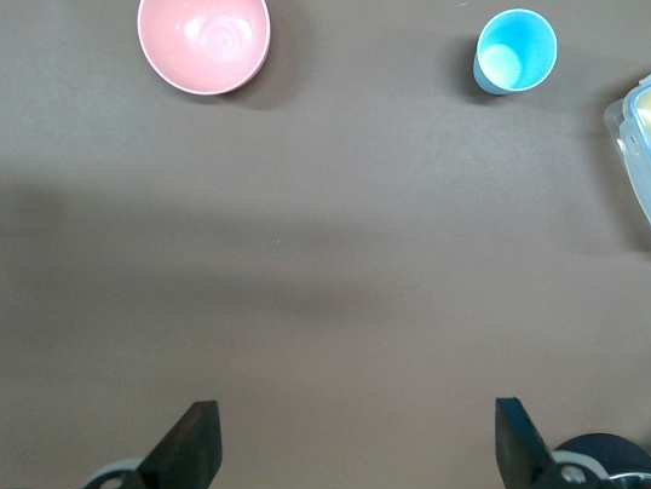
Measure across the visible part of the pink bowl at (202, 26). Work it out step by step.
Real span ≈ 13.7 cm
Opposite edges: (137, 26), (271, 26)
Span in pixels = 271 - 137 = 134 px
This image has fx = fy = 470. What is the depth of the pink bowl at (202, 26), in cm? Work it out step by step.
Depth = focal length × real span / span in pixels = 470 × 13.7 / 134 = 48.1 cm
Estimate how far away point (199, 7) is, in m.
0.503
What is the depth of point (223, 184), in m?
0.545
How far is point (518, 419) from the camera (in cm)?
13.0
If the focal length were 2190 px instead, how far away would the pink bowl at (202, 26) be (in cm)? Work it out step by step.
Depth = focal length × real span / span in pixels = 2190 × 13.7 / 134 = 223.9 cm
